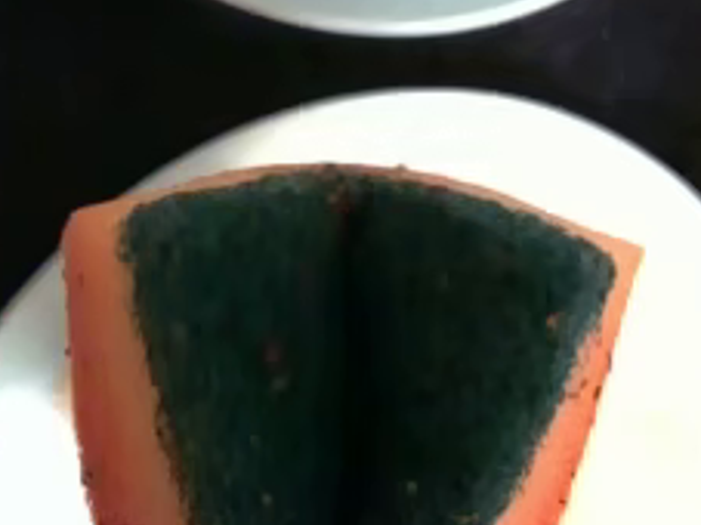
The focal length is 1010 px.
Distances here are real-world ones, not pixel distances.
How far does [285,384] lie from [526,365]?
0.065 ft

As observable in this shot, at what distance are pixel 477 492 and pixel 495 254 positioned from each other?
0.064 ft

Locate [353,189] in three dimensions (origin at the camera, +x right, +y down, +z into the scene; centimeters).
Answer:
(0.0, -0.6, 8.5)

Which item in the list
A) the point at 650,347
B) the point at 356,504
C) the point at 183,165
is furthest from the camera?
the point at 650,347

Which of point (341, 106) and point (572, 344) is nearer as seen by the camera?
point (572, 344)

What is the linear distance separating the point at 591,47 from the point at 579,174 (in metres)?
0.029

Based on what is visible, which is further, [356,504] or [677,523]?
[677,523]

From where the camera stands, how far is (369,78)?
0.616 feet

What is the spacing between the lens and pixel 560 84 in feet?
0.670

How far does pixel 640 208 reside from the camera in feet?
0.666

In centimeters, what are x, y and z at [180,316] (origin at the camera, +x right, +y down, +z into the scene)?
(-1.4, 0.4, 8.0)

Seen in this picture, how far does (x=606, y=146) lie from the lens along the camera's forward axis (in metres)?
0.196

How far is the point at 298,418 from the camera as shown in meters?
0.079

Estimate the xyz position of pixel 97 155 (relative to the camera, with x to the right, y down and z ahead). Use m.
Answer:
(-0.043, -0.018, 0.168)

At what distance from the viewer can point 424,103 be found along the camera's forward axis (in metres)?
0.179

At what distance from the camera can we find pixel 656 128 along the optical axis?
0.214 m

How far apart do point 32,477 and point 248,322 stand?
0.096 metres

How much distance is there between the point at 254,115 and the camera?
17.9 cm

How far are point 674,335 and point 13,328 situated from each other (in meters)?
0.134

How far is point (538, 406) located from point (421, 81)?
11.9 centimetres

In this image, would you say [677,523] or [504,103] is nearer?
[504,103]

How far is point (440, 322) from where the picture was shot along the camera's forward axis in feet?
0.269

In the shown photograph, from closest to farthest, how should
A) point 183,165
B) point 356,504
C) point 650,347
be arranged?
point 356,504 → point 183,165 → point 650,347
